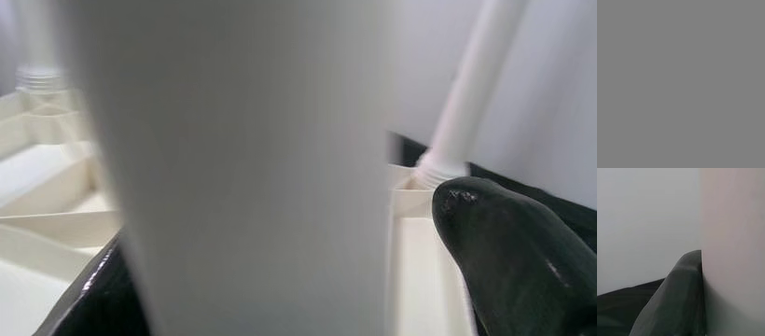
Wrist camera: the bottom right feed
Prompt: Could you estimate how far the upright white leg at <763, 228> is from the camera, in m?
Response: roughly 0.058 metres

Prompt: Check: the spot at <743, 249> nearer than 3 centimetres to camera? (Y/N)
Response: N

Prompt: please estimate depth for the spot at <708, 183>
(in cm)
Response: roughly 6.3 centimetres

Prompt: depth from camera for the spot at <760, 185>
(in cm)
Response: roughly 5.6 centimetres

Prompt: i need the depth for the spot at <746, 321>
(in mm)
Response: roughly 70 millimetres

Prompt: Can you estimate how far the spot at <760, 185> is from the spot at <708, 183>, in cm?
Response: roughly 1.3 centimetres

